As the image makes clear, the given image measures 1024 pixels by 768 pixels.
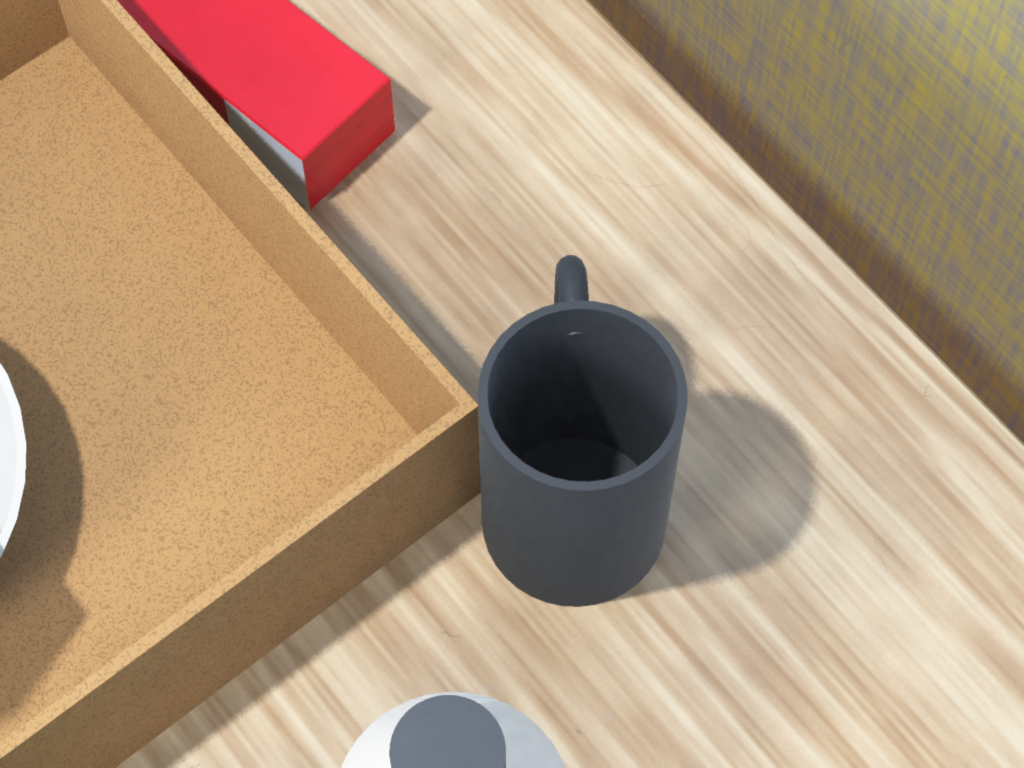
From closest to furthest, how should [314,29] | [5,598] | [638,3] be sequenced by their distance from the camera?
[5,598], [314,29], [638,3]

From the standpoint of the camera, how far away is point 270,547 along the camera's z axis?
71.0 cm

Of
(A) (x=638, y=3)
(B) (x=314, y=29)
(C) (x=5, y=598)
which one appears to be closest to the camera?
(C) (x=5, y=598)

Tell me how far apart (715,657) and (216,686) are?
6.84 inches

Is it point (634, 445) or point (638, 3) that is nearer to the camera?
point (634, 445)

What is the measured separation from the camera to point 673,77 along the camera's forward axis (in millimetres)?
1257

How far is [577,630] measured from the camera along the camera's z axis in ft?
2.549

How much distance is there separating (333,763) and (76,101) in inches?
11.29

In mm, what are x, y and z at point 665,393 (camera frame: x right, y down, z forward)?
(50, 3, 725)

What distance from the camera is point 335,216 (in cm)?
84.8

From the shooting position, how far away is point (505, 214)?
2.785 feet

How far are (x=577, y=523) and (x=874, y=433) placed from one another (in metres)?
0.153

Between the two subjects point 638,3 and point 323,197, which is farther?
point 638,3

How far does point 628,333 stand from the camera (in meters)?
0.718

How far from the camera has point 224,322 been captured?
82.6 centimetres

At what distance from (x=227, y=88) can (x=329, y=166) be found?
48mm

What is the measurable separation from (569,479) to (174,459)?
14.3 cm

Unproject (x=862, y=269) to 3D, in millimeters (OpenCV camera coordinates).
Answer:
(191, -62, 1204)

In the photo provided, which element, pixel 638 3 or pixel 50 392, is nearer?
pixel 50 392

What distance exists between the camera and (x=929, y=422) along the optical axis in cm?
81.1

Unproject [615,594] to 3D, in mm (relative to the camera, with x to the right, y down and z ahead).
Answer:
(36, 74, 779)

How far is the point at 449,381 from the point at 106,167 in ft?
0.652

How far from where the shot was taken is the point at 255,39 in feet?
2.747
